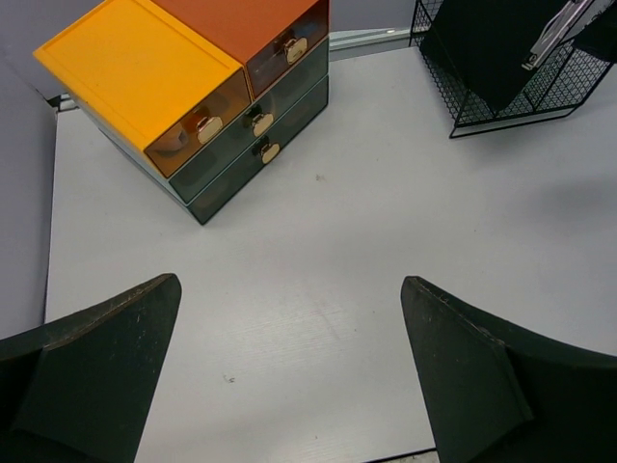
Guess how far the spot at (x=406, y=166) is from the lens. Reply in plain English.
It's about 26.3 in away.
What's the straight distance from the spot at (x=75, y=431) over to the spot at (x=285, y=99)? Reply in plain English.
I get 22.6 in.
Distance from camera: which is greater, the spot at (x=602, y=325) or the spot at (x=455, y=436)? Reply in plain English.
My answer is the spot at (x=602, y=325).
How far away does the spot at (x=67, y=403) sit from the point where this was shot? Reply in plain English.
Somewhere near 3.1 in.
